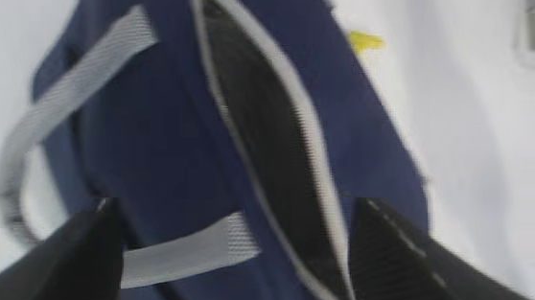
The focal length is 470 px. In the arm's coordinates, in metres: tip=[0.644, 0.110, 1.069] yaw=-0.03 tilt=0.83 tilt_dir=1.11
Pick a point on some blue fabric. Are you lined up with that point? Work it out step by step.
Blue fabric: pixel (148, 144)
Going straight down, the gripper lands at: (78, 271)
Error right in the picture: about -0.002 m
Error up in the picture: about 0.051 m
Picture right, in the arm's axes = (cos(yaw), sin(yaw)) = (cos(-0.03), sin(-0.03)) = (1.000, -0.030)
Picture up, in the arm's axes = (-sin(yaw), cos(yaw)) = (0.030, 1.000)
Move = error right * picture right + error up * picture up = -0.002 * (1.000, -0.030) + 0.051 * (0.030, 1.000) = (0.000, 0.051) m
New position = tip + move = (0.644, 0.110) + (0.000, 0.051) = (0.644, 0.161) m
Distance to move = sqrt(0.000^2 + 0.051^2) = 0.051 m
Lined up (within 0.02 m)? 0.051 >= 0.02, so no
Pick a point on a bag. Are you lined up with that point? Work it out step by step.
Bag: pixel (205, 99)
Going straight down, the gripper lands at: (78, 271)
Error right in the picture: about 0.014 m
Error up in the picture: about 0.064 m
Picture right, in the arm's axes = (cos(yaw), sin(yaw)) = (cos(-0.03), sin(-0.03)) = (1.000, -0.030)
Picture up, in the arm's axes = (-sin(yaw), cos(yaw)) = (0.030, 1.000)
Move = error right * picture right + error up * picture up = 0.014 * (1.000, -0.030) + 0.064 * (0.030, 1.000) = (0.016, 0.064) m
New position = tip + move = (0.644, 0.110) + (0.016, 0.064) = (0.660, 0.174) m
Distance to move = sqrt(0.016^2 + 0.064^2) = 0.066 m
Lined up (within 0.02 m)? 0.066 >= 0.02, so no
